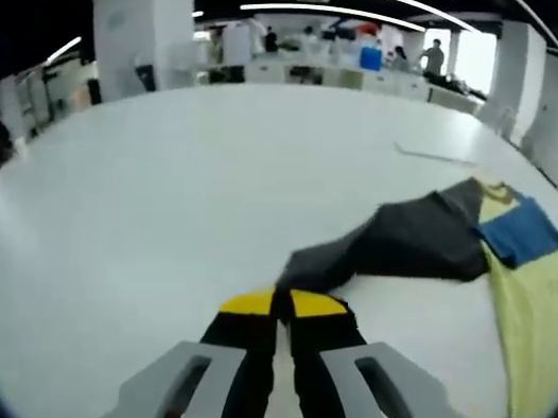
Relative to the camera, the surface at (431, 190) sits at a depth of 283 mm.
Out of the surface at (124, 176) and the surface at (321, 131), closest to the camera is the surface at (124, 176).
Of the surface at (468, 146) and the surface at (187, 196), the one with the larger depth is the surface at (468, 146).
